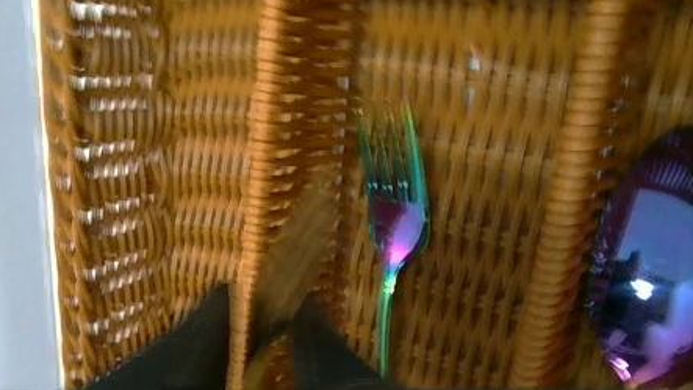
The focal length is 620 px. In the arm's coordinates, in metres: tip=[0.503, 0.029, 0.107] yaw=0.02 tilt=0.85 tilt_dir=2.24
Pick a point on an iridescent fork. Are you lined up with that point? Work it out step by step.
Iridescent fork: at (390, 143)
Spot straight below the gripper: (396, 229)
Error right in the picture: about -0.005 m
Error up in the picture: about 0.029 m
Picture right, in the arm's axes = (cos(yaw), sin(yaw)) = (cos(0.02), sin(0.02)) = (1.000, 0.020)
Picture up, in the arm's axes = (-sin(yaw), cos(yaw)) = (-0.020, 1.000)
Move = error right * picture right + error up * picture up = -0.005 * (1.000, 0.020) + 0.029 * (-0.020, 1.000) = (-0.006, 0.029) m
Goal = tip + move = (0.503, 0.029) + (-0.006, 0.029) = (0.497, 0.058) m
Length of the move = sqrt((-0.006)^2 + 0.029^2) = 0.030 m
Lined up (within 0.02 m)? 0.030 >= 0.02, so no
